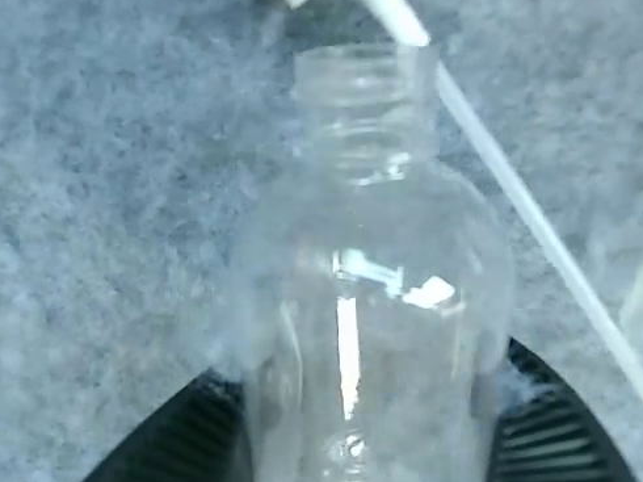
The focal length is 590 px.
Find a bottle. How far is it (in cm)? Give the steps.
Position in the image: (373, 259)
Edge pixels: (232, 313), (509, 313)
Span in the image = 509 - 232 = 277 px
Actual span ≈ 6.1 cm
Distance from the camera = focal length * actual span / span in the image = 590 * 6.1 / 277 = 13.0 cm
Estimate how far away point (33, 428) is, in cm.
15.7
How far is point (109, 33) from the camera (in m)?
0.109
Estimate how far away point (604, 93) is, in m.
0.104
